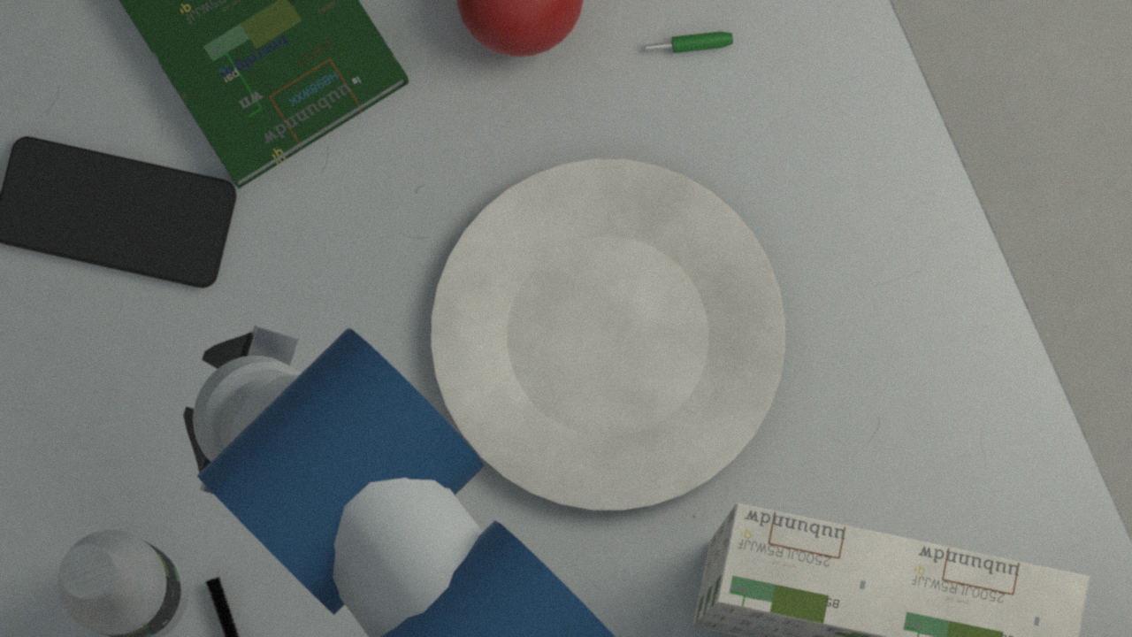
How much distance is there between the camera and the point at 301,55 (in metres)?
2.014

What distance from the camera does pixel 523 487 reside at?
1.980 metres

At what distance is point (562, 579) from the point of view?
1.990 metres

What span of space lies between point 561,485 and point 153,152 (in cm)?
33.5

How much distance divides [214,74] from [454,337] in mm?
225

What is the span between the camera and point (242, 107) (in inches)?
79.10

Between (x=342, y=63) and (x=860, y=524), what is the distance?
435mm

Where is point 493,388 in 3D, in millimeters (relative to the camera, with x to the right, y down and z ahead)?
(-46, 44, 1996)

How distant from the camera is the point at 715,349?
78.93 inches

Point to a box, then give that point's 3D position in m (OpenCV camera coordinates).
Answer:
(872, 585), at (0.163, 0.142, 1.703)

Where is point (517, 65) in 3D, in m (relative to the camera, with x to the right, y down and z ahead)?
(-0.031, -0.161, 2.035)

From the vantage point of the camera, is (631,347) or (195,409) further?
(631,347)

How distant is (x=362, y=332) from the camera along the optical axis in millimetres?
2011

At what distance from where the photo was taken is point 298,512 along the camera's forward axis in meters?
1.469

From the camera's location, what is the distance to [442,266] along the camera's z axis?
2017 mm

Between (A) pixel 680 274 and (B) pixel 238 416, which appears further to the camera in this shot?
(A) pixel 680 274

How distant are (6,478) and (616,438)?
382 millimetres

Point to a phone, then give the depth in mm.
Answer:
[115,211], 2012 mm
